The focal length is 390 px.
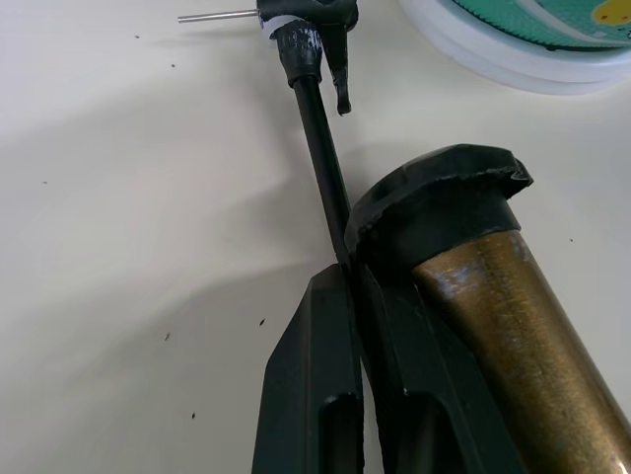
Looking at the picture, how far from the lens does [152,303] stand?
10.1 centimetres

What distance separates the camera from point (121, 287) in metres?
0.102

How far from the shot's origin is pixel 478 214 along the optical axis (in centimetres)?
7.8

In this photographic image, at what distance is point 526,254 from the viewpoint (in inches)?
3.17

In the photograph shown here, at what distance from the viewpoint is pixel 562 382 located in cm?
7.1

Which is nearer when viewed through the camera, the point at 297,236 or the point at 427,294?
the point at 427,294

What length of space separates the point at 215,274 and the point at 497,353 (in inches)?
2.77

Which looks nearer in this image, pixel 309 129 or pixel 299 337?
pixel 299 337

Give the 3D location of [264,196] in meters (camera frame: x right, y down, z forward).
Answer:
(-0.014, -0.012, 0.115)

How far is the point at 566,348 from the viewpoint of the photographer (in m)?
0.074

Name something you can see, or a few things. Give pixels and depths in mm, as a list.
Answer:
- hose (321, 133): 101 mm

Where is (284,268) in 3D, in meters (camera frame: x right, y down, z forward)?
(-0.008, 0.009, 0.108)

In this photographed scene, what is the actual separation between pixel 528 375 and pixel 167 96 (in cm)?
12.4

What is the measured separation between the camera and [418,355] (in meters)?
0.063

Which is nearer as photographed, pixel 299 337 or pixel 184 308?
pixel 299 337

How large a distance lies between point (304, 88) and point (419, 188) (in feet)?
0.150

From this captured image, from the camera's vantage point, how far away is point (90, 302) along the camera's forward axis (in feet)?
0.328

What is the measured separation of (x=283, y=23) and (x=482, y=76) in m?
0.081
